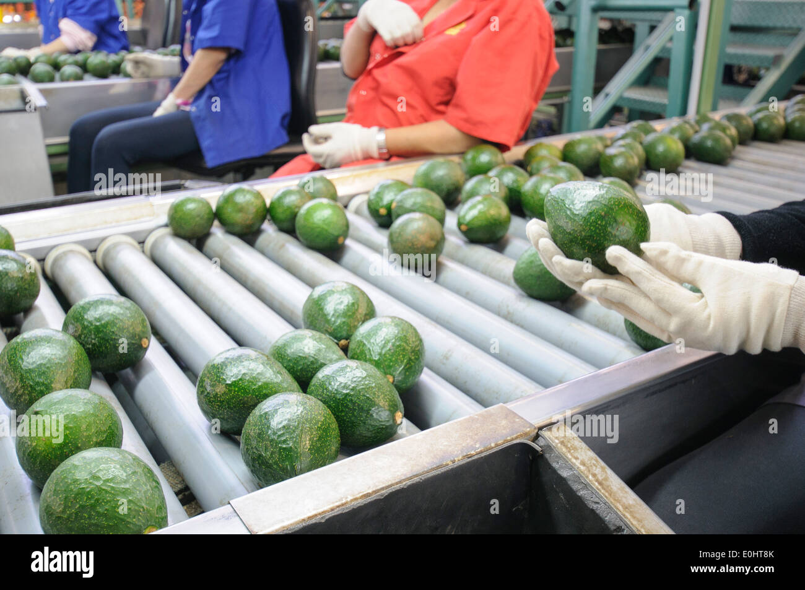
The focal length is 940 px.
How far is the green avocado at <239, 386> from the green fruit on conveyor at <102, 496>?
(A) 17 cm
(B) 27 cm
-> A
Find the depth of the green fruit on conveyor at <102, 496>.
(A) 154 cm
(B) 37 cm
(C) 75 cm
(D) 18 cm
-> C
If I'm looking through this camera, how far away is the green avocado at <239, 386>?
(A) 88 cm
(B) 55 cm
-> A
What's the depth to pixel <532, 439>?
(A) 84 cm
(B) 165 cm
(C) 43 cm
-> A
Give the depth of pixel <712, 308> relative to the camera.
(A) 54 cm
(B) 32 cm
(C) 91 cm
(D) 19 cm
-> C
Measure pixel <682, 264> to pixel <751, 457>, straight line.
(A) 37 cm
(B) 22 cm
-> B
